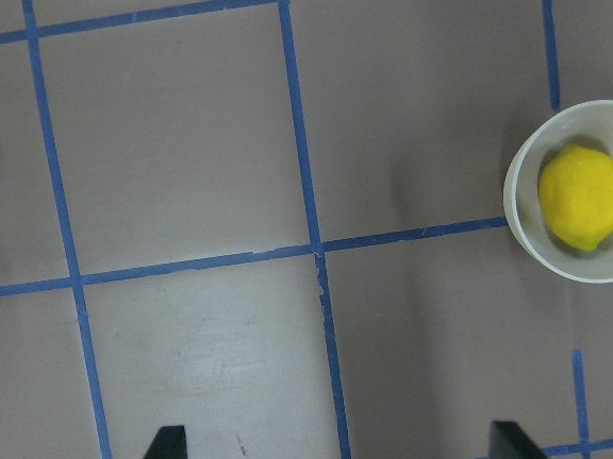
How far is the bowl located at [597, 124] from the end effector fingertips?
0.407 m.

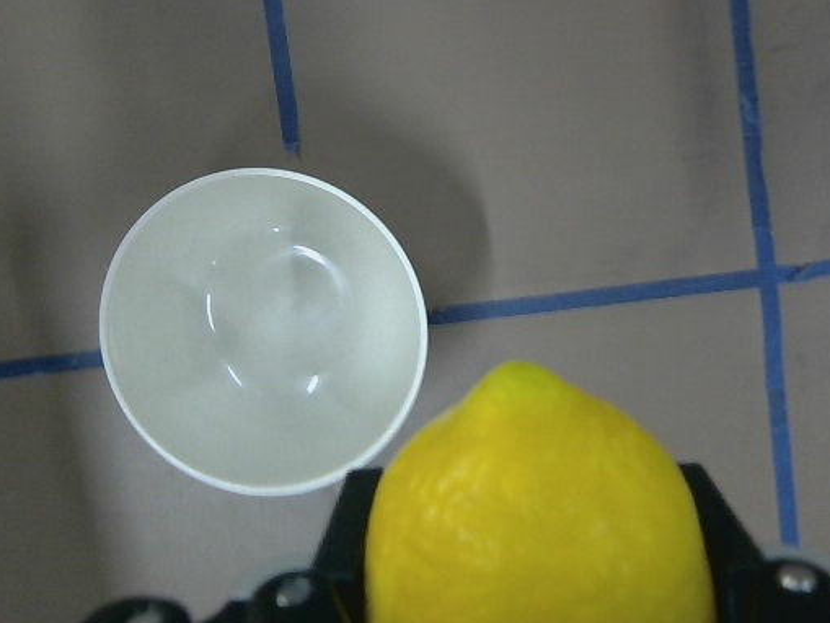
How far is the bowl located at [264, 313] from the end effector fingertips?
0.282 m.

